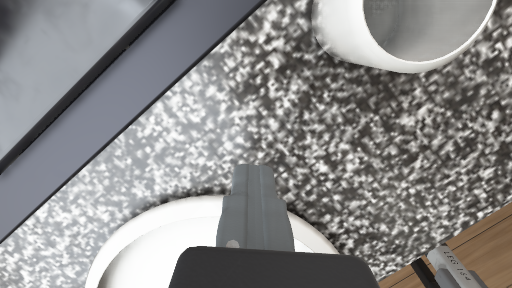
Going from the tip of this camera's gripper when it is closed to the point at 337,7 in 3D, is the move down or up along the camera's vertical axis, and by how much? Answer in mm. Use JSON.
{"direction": "up", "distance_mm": 87}

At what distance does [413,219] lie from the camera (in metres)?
0.274

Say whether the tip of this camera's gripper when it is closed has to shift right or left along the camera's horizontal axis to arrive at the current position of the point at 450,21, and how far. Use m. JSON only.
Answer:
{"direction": "right", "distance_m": 0.106}

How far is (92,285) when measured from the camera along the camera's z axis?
26.9cm

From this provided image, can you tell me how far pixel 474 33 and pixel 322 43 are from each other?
9.1cm

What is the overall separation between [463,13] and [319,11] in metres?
0.076

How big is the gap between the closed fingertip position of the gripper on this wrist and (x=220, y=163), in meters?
0.091

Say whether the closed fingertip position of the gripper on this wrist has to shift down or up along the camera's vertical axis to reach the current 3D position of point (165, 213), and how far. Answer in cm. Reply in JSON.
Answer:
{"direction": "down", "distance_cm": 3.9}

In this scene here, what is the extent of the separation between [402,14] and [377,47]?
10.6 centimetres

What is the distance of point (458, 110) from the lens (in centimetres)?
24.1

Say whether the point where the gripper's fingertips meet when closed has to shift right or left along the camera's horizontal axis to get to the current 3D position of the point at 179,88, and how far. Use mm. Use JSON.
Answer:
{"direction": "left", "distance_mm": 59}

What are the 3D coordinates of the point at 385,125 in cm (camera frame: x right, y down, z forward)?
(10.7, -1.5, 24.4)

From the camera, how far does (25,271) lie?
289 mm

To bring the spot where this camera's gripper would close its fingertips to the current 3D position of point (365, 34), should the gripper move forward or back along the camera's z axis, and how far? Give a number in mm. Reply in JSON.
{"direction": "back", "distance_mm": 35}

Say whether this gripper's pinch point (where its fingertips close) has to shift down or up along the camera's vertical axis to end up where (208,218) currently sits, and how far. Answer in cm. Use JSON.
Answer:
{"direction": "down", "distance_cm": 4.8}

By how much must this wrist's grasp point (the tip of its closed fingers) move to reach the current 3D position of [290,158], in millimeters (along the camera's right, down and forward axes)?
(31, -7, 85)

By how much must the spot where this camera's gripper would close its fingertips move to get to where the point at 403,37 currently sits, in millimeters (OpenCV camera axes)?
(103, -92, 35)

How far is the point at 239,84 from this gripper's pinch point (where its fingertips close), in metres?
0.093

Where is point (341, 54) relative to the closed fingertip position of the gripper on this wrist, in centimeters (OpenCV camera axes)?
(5.5, -7.5, 1.7)

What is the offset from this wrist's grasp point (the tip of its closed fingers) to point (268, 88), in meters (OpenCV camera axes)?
(0.012, -0.063, 0.066)
